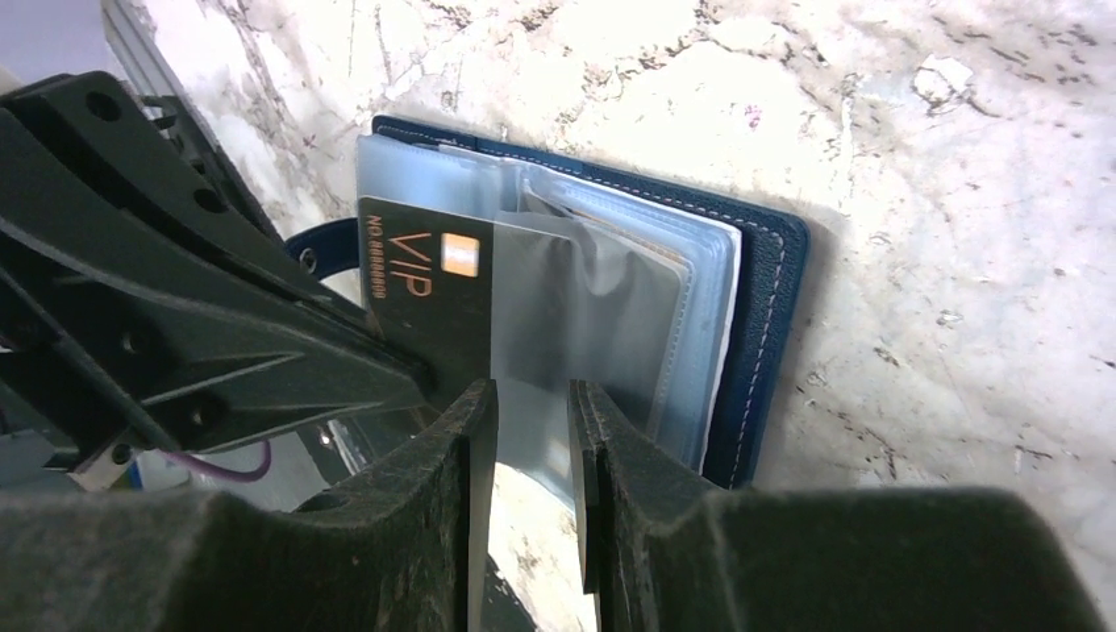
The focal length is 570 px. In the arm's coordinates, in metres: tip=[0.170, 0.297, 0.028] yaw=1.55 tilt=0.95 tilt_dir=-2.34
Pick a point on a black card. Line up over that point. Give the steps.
Black card: pixel (420, 285)
Going straight down, the gripper lands at: (557, 381)
Gap right in the picture ≈ -0.027 m
Gap up in the picture ≈ 0.026 m
Picture right, in the arm's axes = (cos(yaw), sin(yaw)) = (cos(1.55), sin(1.55)) = (0.021, 1.000)
Picture up, in the arm's axes = (-sin(yaw), cos(yaw)) = (-1.000, 0.021)
Move = gap right × picture right + gap up × picture up = -0.027 × (0.021, 1.000) + 0.026 × (-1.000, 0.021) = (-0.027, -0.026) m
Goal = tip + move = (0.170, 0.297) + (-0.027, -0.026) = (0.143, 0.271) m
Distance to move = √((-0.027)² + (-0.026)²) = 0.037 m
Already lined up (within 0.02 m)? 0.037 ≥ 0.02, so no
